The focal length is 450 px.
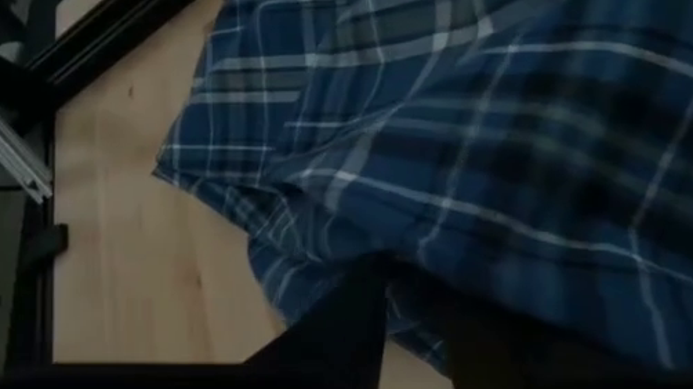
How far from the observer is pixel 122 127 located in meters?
0.415

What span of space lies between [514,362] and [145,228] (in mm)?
342

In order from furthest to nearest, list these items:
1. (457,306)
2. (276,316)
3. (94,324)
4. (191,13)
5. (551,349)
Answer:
(191,13), (94,324), (276,316), (457,306), (551,349)

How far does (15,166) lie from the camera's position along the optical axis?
43.1cm

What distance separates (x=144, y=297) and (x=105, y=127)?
7.47 inches

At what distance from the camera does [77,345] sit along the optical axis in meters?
0.342

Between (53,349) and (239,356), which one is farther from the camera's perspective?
(53,349)

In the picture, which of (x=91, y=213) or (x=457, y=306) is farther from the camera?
(x=91, y=213)

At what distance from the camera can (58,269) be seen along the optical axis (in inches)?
15.23

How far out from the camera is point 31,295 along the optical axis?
1.271ft

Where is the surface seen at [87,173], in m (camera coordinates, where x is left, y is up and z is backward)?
(0.236, 0.020, -0.417)

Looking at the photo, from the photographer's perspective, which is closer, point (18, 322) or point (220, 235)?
point (220, 235)

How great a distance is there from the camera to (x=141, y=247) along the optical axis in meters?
0.346

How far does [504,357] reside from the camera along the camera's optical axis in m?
0.063

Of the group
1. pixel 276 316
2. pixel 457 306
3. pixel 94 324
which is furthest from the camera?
pixel 94 324

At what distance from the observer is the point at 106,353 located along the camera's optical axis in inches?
12.76

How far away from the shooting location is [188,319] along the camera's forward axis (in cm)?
29.9

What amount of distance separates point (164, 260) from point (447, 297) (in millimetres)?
284

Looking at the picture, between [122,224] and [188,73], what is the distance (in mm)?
139

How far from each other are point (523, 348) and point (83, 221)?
41.7cm

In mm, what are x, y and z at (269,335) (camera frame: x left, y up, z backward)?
(45, -83, -265)

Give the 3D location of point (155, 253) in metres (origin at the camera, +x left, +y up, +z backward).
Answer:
(0.141, -0.043, -0.337)
